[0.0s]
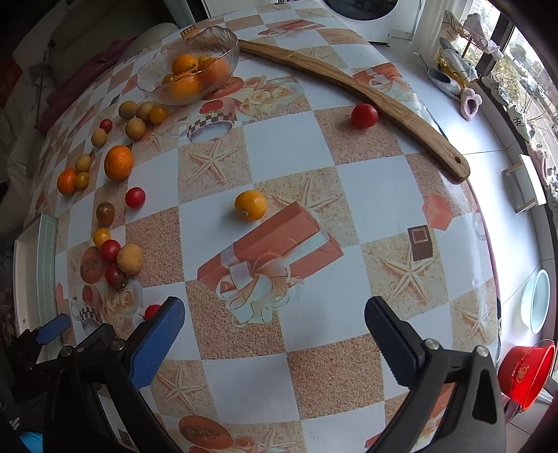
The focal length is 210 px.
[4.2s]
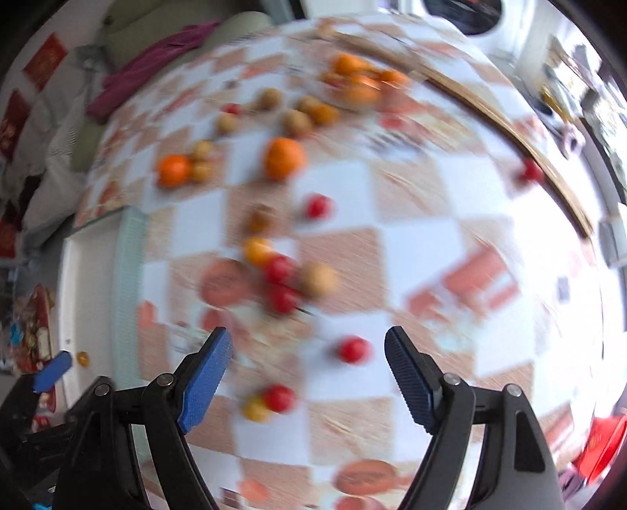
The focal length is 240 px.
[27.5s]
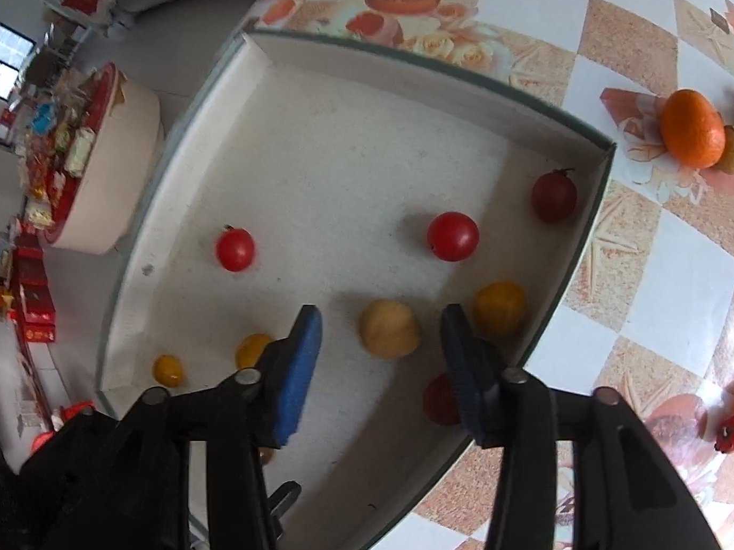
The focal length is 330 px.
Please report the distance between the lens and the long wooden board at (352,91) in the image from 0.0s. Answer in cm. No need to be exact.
16 cm

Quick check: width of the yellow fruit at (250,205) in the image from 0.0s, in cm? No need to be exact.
2 cm

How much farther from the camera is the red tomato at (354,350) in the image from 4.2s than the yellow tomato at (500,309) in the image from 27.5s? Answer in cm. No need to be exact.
4 cm

